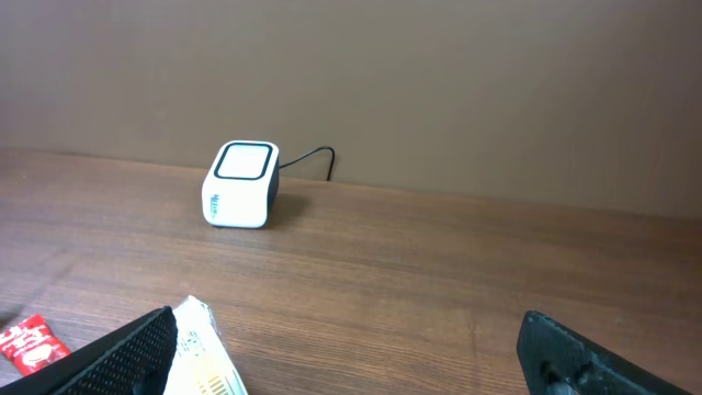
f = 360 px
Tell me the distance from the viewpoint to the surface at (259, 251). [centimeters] roughly 44.2cm
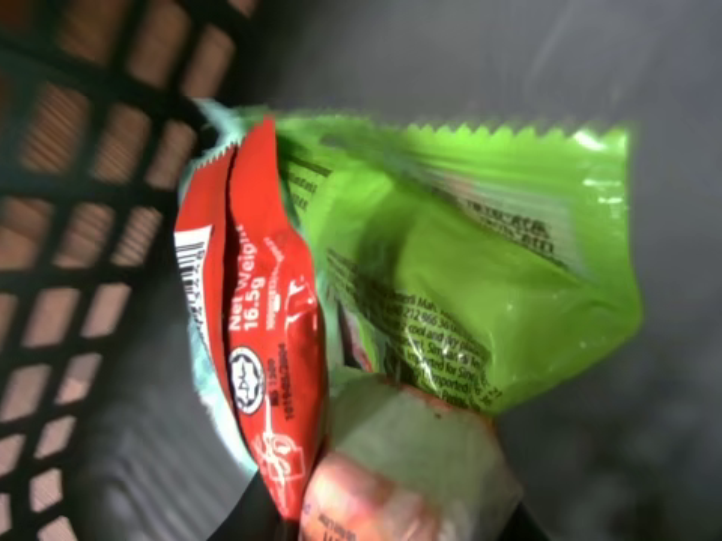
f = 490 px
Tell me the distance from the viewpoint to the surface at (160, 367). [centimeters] roughly 22.0cm
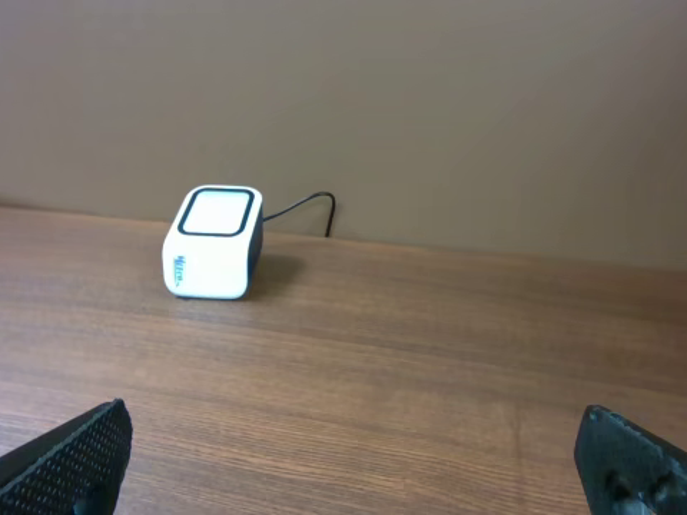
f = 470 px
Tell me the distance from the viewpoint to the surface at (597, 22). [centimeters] roughly 48.4cm
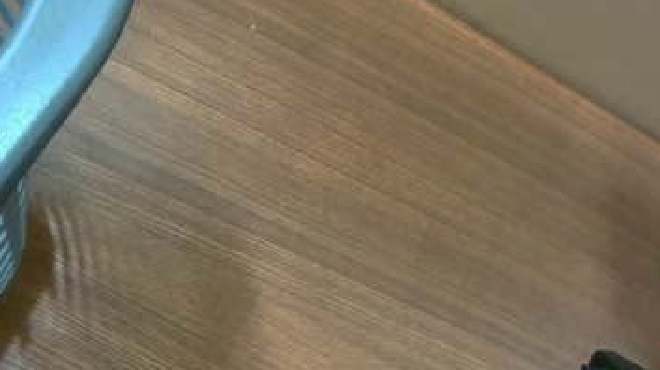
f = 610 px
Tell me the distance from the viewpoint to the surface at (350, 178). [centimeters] roughly 43.5cm
